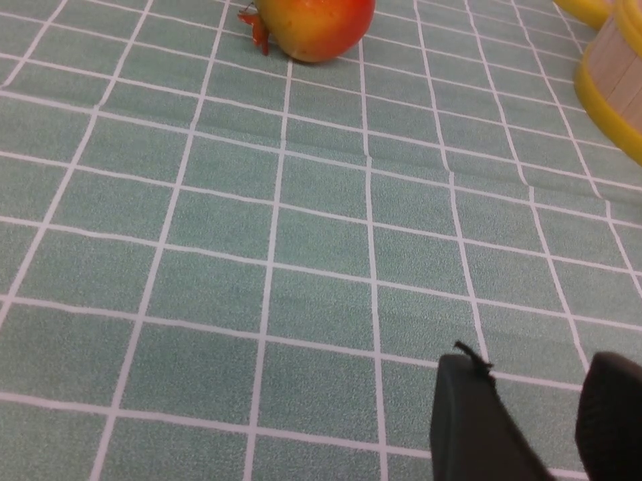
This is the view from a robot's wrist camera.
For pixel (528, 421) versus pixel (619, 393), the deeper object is pixel (528, 421).
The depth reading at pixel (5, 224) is 25.1 cm.
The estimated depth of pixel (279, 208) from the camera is 29.8 cm.
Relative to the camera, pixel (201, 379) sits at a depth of 22.6 cm.
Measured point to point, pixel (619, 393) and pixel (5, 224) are 23.7 cm apart.
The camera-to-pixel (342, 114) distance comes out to 36.8 cm.
